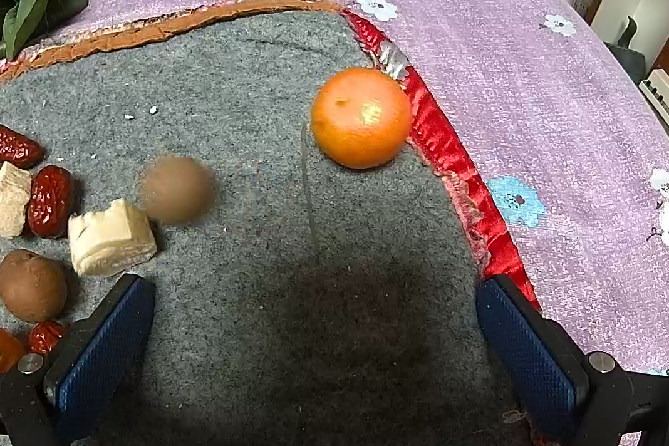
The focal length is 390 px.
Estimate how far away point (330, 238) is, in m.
0.122
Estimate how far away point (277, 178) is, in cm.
13.5
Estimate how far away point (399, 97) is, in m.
0.122
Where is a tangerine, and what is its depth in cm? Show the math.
Position in the image: (360, 118)
Edge pixels: (338, 164), (384, 72)
Size in the image = sqrt((384 - 338)^2 + (164 - 72)^2) = 103 px
Actual size: about 3.4 cm
Distance = focal length * actual size / size in the image = 390 * 3.4 / 103 = 12.9 cm
